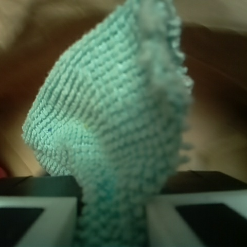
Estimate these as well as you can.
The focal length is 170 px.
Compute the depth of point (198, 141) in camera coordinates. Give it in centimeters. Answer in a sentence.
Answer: The range from the camera to point (198, 141) is 14.2 centimeters.
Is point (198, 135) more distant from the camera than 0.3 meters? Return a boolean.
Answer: False
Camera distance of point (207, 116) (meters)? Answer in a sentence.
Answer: The z-distance from the camera to point (207, 116) is 0.140 meters.
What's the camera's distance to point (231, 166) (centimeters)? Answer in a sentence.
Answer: The z-distance from the camera to point (231, 166) is 14.0 centimeters.
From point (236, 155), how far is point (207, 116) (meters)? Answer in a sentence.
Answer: Measured in 3D, the distance from point (236, 155) to point (207, 116) is 0.039 meters.
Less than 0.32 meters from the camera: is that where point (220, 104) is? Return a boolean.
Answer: True
